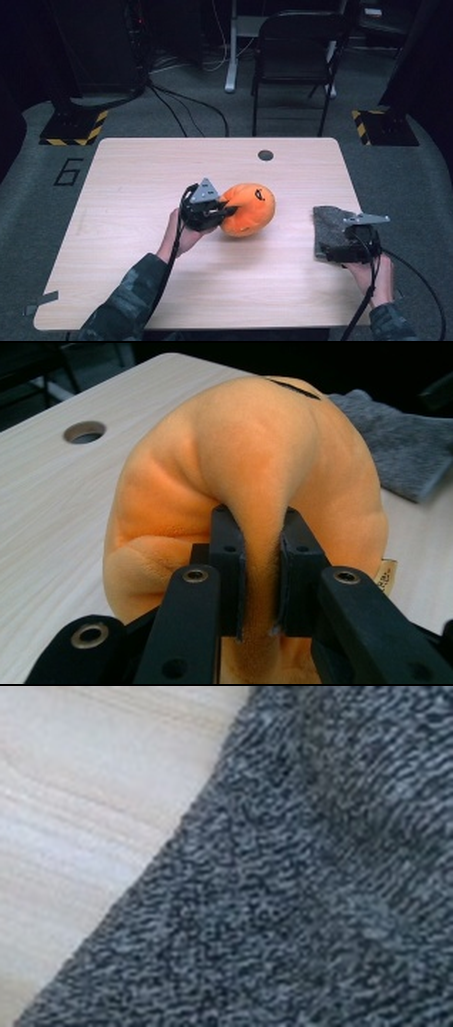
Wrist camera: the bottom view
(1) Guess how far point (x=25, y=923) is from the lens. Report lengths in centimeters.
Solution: 16.3 centimeters.
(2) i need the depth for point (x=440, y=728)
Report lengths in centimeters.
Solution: 13.6 centimeters.
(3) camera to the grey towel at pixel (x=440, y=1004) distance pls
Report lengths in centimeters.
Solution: 11.8 centimeters.
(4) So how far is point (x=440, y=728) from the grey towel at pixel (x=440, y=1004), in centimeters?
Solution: 4.9 centimeters.
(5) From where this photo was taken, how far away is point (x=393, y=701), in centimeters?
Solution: 14.1 centimeters.
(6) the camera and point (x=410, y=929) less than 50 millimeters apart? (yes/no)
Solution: No.
